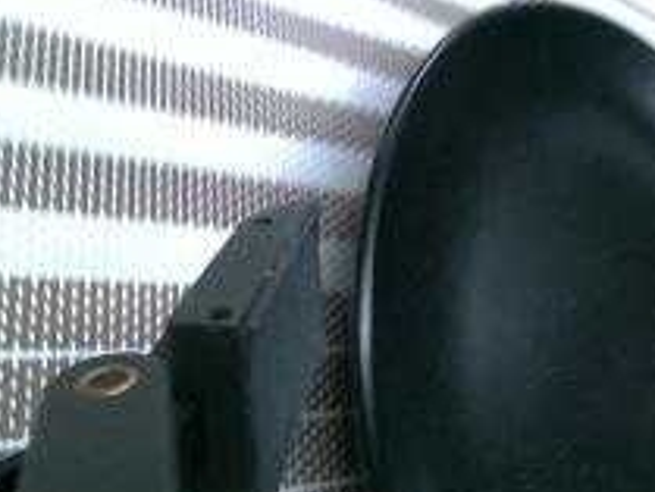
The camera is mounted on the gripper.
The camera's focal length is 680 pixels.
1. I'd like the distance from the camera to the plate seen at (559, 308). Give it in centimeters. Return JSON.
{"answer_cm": 17.4}
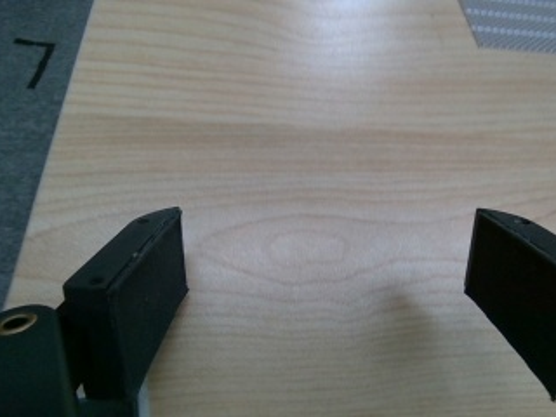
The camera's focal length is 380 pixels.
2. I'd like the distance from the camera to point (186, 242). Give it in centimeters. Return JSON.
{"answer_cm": 11.3}
